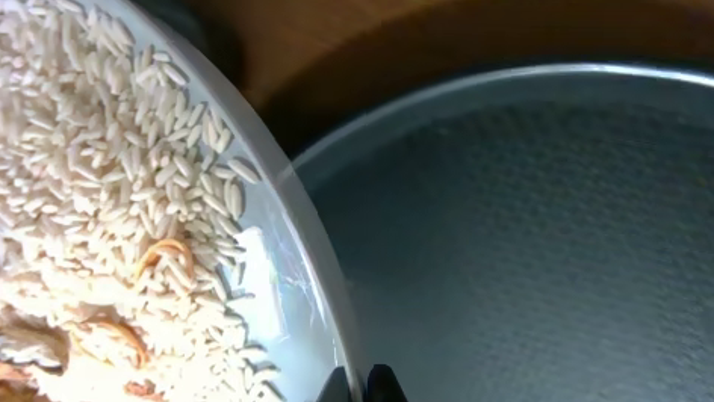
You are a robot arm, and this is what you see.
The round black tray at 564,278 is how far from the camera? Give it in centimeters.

20.2 centimeters

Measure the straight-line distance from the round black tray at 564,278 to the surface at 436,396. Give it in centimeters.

8.4 centimeters

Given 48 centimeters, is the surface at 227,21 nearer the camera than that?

Yes

